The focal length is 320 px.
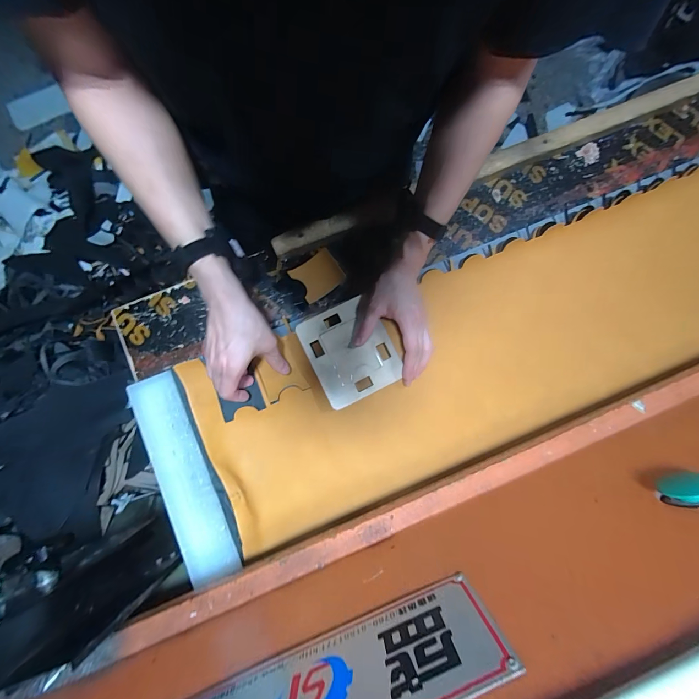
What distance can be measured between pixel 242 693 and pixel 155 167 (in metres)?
0.49

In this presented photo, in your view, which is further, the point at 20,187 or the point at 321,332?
the point at 20,187

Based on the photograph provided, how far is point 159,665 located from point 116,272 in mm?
1315

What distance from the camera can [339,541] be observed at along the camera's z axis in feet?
1.32

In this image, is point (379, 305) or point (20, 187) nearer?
point (379, 305)

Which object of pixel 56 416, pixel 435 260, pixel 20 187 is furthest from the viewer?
pixel 20 187

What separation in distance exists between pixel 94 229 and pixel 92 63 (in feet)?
4.23

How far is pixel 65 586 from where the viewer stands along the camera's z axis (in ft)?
1.48

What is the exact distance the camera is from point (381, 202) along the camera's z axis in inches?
20.67

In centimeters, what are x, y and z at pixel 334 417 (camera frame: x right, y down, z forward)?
(-2.3, 10.9, 51.8)

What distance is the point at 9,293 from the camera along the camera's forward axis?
3.643 feet

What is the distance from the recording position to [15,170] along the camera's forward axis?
1527mm

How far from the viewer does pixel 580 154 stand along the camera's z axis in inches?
24.37

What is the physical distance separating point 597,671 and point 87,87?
23.17 inches

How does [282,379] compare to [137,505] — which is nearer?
[282,379]

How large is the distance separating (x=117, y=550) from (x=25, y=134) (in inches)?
84.27

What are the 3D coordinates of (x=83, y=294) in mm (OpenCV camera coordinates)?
(-934, -195, 1141)

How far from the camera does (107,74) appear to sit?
1.018 ft

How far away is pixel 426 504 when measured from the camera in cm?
40.8

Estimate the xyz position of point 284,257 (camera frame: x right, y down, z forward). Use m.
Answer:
(-0.113, -0.161, 0.568)

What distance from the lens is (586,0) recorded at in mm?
278

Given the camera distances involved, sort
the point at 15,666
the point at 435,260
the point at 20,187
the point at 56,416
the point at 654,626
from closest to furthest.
1. the point at 654,626
2. the point at 15,666
3. the point at 435,260
4. the point at 56,416
5. the point at 20,187

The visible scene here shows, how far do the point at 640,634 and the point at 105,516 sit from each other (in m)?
1.19
